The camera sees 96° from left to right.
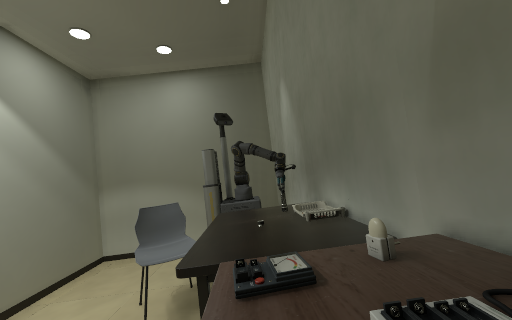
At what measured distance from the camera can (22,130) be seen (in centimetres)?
234.3

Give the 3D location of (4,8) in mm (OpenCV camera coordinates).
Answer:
(-2230, -1343, 2058)

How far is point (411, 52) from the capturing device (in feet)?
1.70

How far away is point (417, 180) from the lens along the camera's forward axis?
1.793 feet

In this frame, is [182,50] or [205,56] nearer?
[182,50]

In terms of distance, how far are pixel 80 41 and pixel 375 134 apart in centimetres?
327.8

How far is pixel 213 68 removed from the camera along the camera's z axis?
11.734 feet

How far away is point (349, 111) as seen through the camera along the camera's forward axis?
2.783 ft

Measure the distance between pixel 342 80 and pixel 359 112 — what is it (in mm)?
173

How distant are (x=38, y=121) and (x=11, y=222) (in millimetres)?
1084

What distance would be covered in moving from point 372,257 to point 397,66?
454 millimetres

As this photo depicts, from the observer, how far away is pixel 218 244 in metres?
0.79

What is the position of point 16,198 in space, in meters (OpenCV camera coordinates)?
(-2.273, 0.365, 2.203)

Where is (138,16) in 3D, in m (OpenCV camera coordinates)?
(-1.188, -1.451, 2.347)

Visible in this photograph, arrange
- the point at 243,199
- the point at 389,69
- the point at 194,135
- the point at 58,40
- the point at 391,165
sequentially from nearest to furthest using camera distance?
the point at 389,69, the point at 391,165, the point at 243,199, the point at 58,40, the point at 194,135

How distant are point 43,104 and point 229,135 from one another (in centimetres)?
220.7

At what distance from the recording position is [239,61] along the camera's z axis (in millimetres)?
3508

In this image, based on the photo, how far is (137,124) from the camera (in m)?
3.48

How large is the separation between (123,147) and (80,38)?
1.46 meters

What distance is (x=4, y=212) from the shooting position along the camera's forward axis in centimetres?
208.2

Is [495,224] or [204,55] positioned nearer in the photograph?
[495,224]

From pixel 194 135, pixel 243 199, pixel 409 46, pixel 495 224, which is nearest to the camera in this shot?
pixel 495 224

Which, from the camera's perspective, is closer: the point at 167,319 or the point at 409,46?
the point at 409,46
